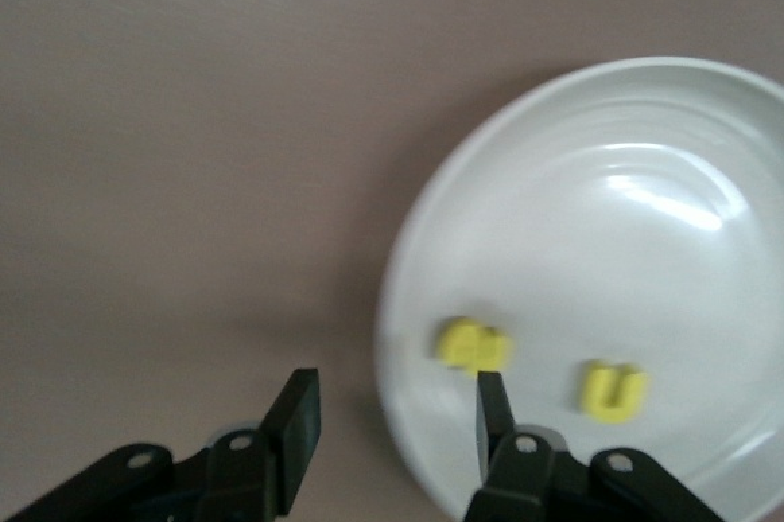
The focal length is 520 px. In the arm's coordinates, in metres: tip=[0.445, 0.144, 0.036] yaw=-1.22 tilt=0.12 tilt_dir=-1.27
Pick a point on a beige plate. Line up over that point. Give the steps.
Beige plate: pixel (699, 154)
Going straight down, the gripper lands at: (395, 369)
Error right in the image ≈ 0.122 m
Error up in the image ≈ 0.076 m
Image right, in the arm's axes = (cos(yaw), sin(yaw)) = (cos(-1.22), sin(-1.22)) = (0.344, -0.939)
Image up, in the arm's axes = (-sin(yaw), cos(yaw)) = (0.939, 0.344)
Move = error right × image right + error up × image up = 0.122 × (0.344, -0.939) + 0.076 × (0.939, 0.344) = (0.113, -0.088) m
Target = tip + move = (0.445, 0.144) + (0.113, -0.088) = (0.558, 0.056) m
Distance to move = √(0.113² + (-0.088)²) = 0.143 m
Lined up before the move (within 0.02 m)? 0.143 ≥ 0.02, so no
